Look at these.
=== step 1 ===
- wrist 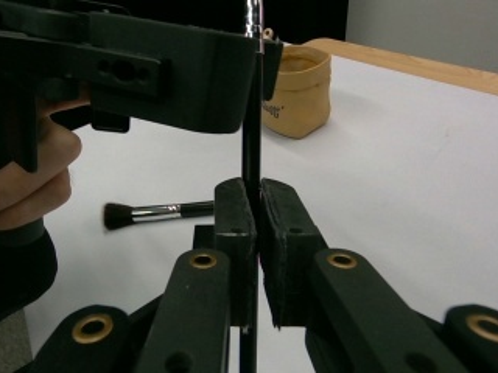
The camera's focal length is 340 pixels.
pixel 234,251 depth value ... 2.9 inches
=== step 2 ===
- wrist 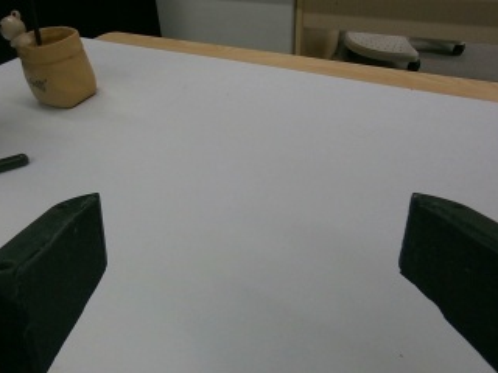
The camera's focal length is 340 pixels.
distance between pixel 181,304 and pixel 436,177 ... 8.6 inches
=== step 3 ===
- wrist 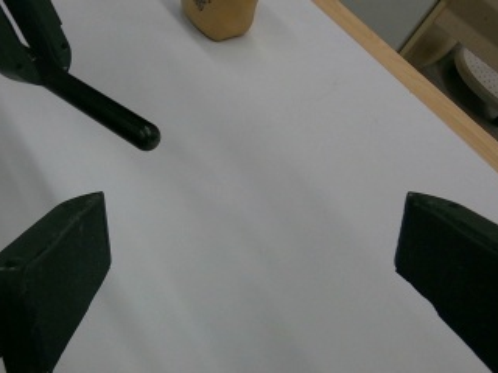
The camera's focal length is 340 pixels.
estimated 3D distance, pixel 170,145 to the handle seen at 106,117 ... 5.4 inches
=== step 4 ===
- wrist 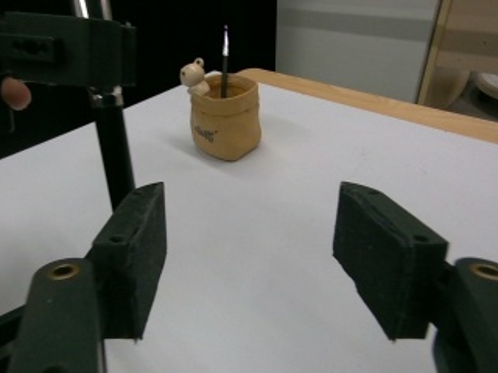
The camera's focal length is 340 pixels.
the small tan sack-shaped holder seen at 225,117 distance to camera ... 13.9 inches
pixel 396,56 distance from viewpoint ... 55.0 inches
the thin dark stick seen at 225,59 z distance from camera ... 15.4 inches
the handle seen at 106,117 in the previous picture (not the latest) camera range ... 5.4 inches
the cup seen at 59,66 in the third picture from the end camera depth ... 14.6 inches
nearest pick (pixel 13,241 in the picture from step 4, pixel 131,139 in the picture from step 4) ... Pixel 13,241 in the picture from step 4
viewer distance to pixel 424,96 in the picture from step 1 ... 16.1 inches
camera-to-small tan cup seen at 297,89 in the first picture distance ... 13.4 inches
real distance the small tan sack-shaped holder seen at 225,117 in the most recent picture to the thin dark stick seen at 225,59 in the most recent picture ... 3.3 inches
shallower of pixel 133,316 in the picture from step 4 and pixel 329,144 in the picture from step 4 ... Pixel 133,316 in the picture from step 4
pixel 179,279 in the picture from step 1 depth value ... 2.5 inches
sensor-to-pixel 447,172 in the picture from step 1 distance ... 12.1 inches
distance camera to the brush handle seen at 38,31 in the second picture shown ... 15.1 inches
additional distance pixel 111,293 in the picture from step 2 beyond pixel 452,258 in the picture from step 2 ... 5.1 inches
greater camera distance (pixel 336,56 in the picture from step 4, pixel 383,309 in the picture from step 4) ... Pixel 336,56 in the picture from step 4
